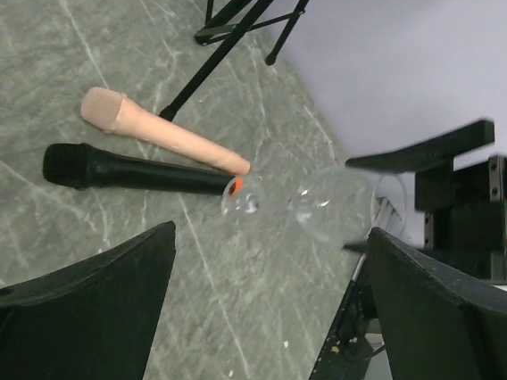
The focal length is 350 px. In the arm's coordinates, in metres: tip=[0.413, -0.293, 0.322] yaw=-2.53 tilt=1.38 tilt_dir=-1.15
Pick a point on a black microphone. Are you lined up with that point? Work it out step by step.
Black microphone: at (80, 167)
Spot straight below the gripper: (69, 294)
Offset right in the picture ~ -0.030 m, after correcting for the viewing angle (in raw pixels, the point is right of the landing spot)
Offset up in the picture ~ 0.115 m
Picture right, in the arm's axes = (cos(yaw), sin(yaw)) = (cos(-2.53), sin(-2.53)) = (-0.819, -0.574)
Picture up, in the arm's axes = (-sin(yaw), cos(yaw)) = (0.574, -0.819)
Move = offset right * picture right + offset up * picture up = -0.030 * (-0.819, -0.574) + 0.115 * (0.574, -0.819) = (0.091, -0.077) m
Target = tip + move = (0.413, -0.293) + (0.091, -0.077) = (0.504, -0.370) m
Length of the move = sqrt(0.091**2 + (-0.077)**2) = 0.119 m
Lined up (within 0.02 m)? 0.119 >= 0.02, so no
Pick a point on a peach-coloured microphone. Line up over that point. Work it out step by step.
Peach-coloured microphone: at (108, 109)
Spot straight below the gripper: (69, 294)
Offset right in the picture ~ -0.020 m, after correcting for the viewing angle (in raw pixels, the point is right of the landing spot)
Offset up in the picture ~ 0.191 m
Picture right, in the arm's axes = (cos(yaw), sin(yaw)) = (cos(-2.53), sin(-2.53)) = (-0.819, -0.574)
Picture up, in the arm's axes = (-sin(yaw), cos(yaw)) = (0.574, -0.819)
Move = offset right * picture right + offset up * picture up = -0.020 * (-0.819, -0.574) + 0.191 * (0.574, -0.819) = (0.126, -0.145) m
Target = tip + move = (0.413, -0.293) + (0.126, -0.145) = (0.539, -0.438) m
Length of the move = sqrt(0.126**2 + (-0.145)**2) = 0.192 m
Lined up before the move (within 0.02 m)? 0.192 >= 0.02, so no
